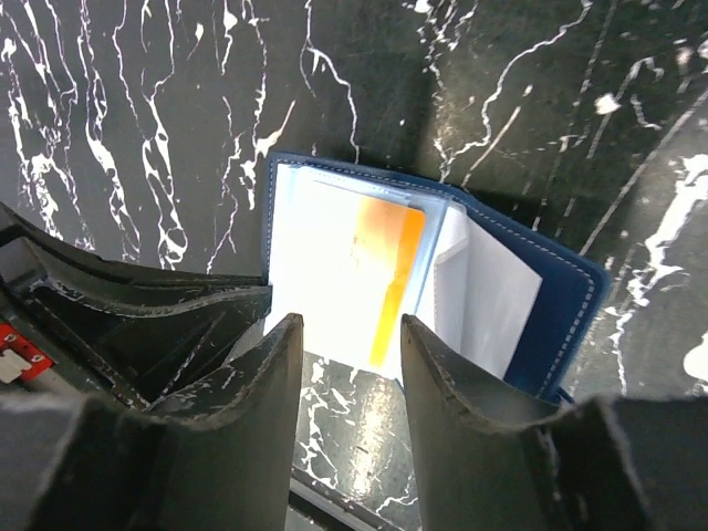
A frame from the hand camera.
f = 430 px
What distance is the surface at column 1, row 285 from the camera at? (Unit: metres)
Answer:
0.112 m
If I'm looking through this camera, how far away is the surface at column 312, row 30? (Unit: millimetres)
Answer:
187 mm
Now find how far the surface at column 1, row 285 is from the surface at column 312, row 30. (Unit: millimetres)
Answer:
150 mm
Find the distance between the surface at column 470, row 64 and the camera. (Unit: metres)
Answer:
0.162 m
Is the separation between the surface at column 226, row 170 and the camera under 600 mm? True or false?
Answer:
True
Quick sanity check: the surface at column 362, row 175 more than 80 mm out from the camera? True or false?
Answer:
True
